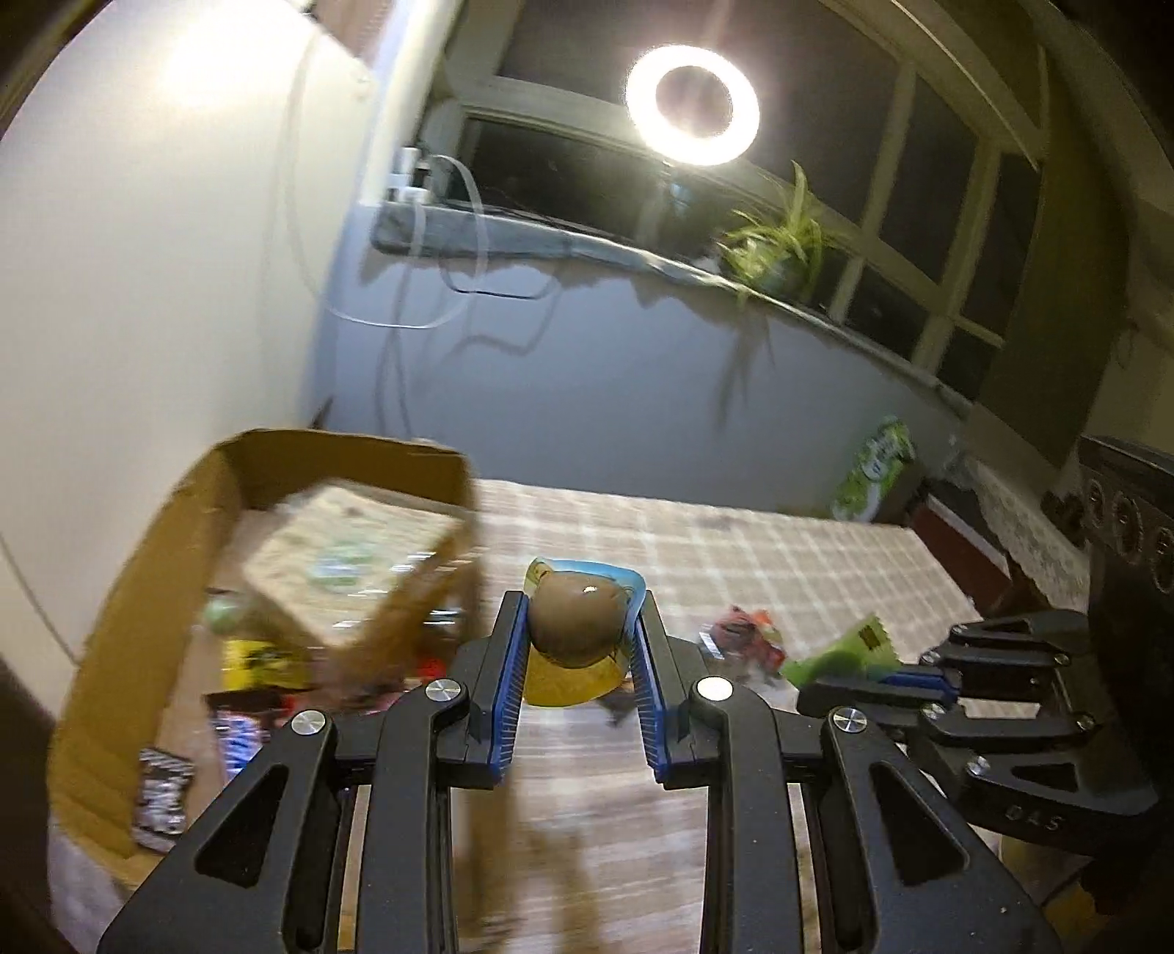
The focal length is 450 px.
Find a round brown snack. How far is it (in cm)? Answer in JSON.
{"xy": [577, 610], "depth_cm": 10.5}
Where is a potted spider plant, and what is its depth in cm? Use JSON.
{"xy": [772, 253], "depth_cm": 64.7}
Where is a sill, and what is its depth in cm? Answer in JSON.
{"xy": [450, 236], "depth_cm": 56.1}
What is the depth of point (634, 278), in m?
0.655
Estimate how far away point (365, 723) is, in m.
0.068
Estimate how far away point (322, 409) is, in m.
0.645
